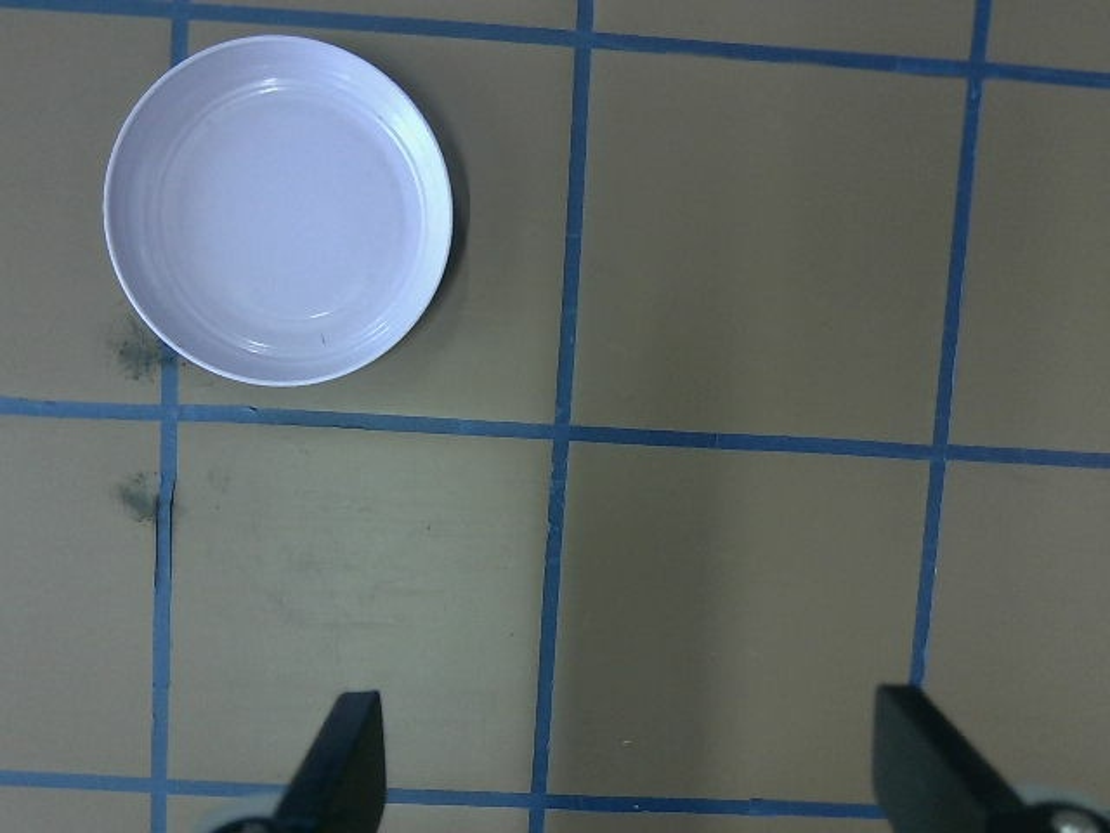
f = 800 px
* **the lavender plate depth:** 18.9 inches
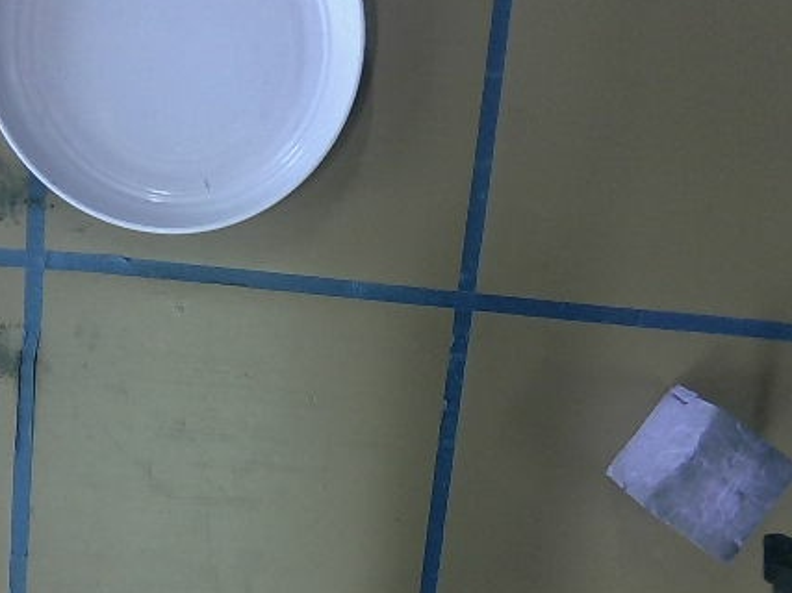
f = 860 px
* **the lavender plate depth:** 18.0 inches
